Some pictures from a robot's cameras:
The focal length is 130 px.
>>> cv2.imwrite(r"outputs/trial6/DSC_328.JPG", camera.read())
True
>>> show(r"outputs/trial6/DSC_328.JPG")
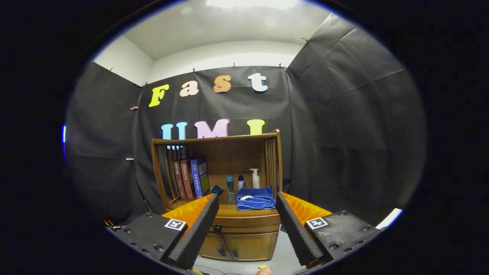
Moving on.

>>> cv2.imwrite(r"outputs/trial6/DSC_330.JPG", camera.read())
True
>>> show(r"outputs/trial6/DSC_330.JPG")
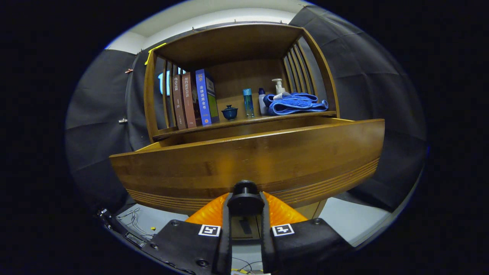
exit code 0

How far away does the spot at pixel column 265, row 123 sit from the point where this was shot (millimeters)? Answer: It's about 291 millimeters away.
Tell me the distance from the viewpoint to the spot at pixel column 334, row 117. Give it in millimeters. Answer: Roughly 275 millimeters.
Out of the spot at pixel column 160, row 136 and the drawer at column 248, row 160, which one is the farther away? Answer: The spot at pixel column 160, row 136, I'd say.
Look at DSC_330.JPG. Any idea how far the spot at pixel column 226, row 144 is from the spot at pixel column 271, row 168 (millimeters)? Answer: roughly 55 millimeters
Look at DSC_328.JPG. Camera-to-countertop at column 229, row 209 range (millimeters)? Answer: That's 501 millimeters.
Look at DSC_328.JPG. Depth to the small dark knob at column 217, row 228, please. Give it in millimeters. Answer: Around 406 millimeters.
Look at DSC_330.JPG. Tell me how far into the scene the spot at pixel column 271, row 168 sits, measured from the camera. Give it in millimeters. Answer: It's about 130 millimeters away.
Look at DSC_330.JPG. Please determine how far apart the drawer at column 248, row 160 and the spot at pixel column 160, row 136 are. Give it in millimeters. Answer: Just about 295 millimeters.
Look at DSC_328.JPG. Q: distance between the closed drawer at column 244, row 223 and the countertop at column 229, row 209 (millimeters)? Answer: Around 112 millimeters.
